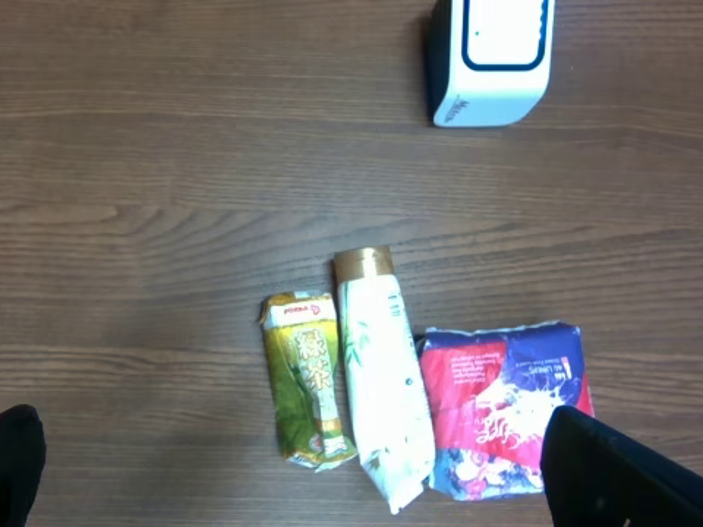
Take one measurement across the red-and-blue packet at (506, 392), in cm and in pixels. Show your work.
Physical span ≈ 12.3 cm
Edge pixels: (502, 330), (514, 495)
Span in the image = √((514 - 502)² + (495 - 330)²) = 165 px
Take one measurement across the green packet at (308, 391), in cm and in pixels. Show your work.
Physical span ≈ 13.5 cm
Edge pixels: (294, 293), (320, 470)
Span in the image = √((320 - 294)² + (470 - 293)²) = 179 px
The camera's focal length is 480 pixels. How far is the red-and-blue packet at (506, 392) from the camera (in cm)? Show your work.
Distance from the camera = focal length · physical span / span in the image = 480 · 12.3 / 165 = 35.8 cm
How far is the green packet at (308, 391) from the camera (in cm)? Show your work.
Distance from the camera = focal length · physical span / span in the image = 480 · 13.5 / 179 = 36.2 cm
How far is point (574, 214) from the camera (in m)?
0.45
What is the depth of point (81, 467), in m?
0.39
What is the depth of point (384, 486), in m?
0.36
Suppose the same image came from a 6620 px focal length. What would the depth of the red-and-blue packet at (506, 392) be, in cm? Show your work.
Distance from the camera = focal length · physical span / span in the image = 6620 · 12.3 / 165 = 493.5 cm
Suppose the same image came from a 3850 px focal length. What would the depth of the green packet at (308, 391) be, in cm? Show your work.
Distance from the camera = focal length · physical span / span in the image = 3850 · 13.5 / 179 = 290.4 cm
